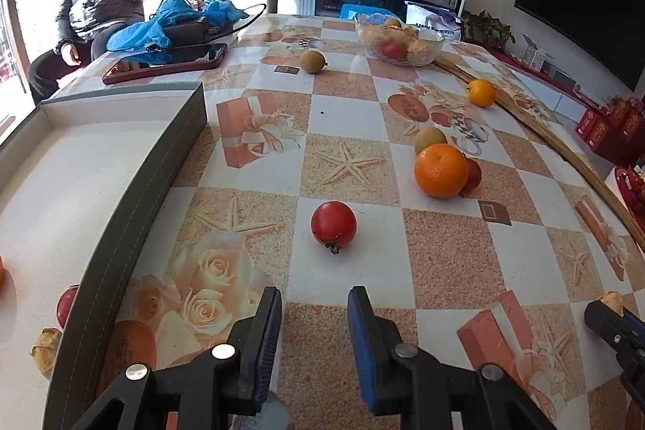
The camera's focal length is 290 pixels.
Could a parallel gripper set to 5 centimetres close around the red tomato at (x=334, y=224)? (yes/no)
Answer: yes
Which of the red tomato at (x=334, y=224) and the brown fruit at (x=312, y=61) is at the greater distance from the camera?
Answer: brown fruit
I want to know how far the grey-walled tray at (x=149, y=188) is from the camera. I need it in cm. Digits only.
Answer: 14
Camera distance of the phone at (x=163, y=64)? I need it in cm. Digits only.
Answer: 28
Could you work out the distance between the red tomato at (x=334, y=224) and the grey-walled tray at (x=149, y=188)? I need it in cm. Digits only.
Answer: 10
